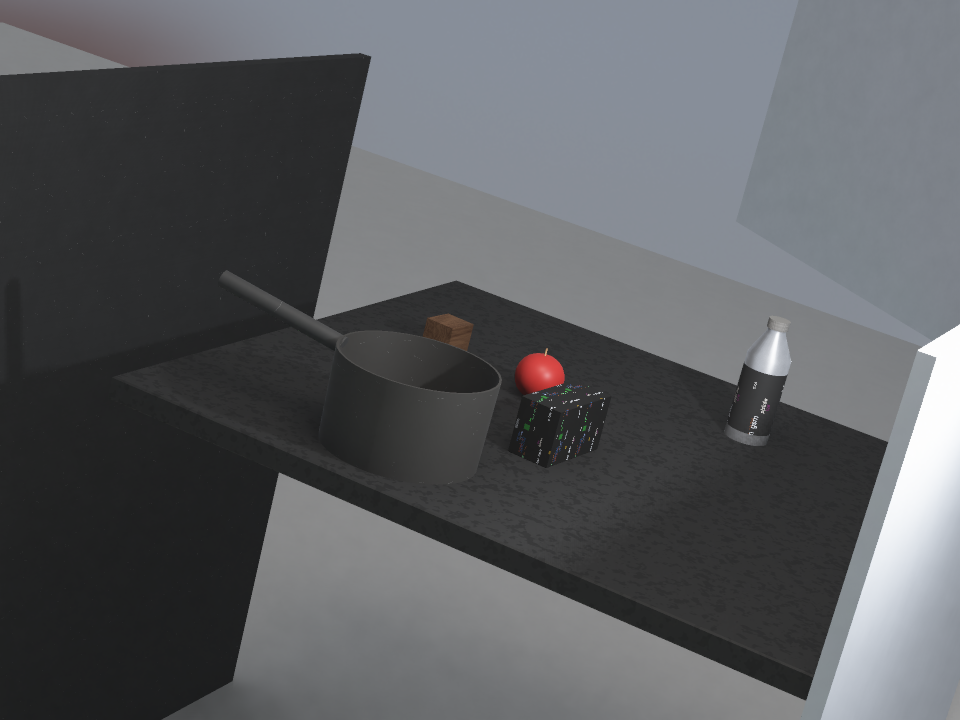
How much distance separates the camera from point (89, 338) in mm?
2790

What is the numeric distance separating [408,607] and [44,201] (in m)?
1.63

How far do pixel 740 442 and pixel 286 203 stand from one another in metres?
0.84

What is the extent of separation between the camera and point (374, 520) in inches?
172.91

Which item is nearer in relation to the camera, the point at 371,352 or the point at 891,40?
the point at 371,352

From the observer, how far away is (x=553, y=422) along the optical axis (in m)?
2.46

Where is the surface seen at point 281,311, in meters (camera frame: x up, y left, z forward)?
(0.058, 0.237, 2.411)

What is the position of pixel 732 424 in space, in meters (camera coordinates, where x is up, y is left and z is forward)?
(-0.088, -0.345, 2.761)

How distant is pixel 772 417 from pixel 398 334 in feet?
1.93

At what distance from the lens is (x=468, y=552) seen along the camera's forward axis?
2238 mm

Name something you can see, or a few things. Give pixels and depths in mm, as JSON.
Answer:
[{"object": "block", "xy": [449, 330], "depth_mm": 2791}, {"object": "bottle", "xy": [760, 386], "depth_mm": 2731}]

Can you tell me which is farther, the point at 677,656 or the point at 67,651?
the point at 677,656

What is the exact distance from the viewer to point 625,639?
13.489 ft

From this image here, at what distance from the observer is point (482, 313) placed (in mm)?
3058

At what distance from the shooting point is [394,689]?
3664 millimetres

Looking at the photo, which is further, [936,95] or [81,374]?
[936,95]

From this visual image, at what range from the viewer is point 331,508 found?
14.431 feet

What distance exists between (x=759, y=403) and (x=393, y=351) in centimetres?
55.7
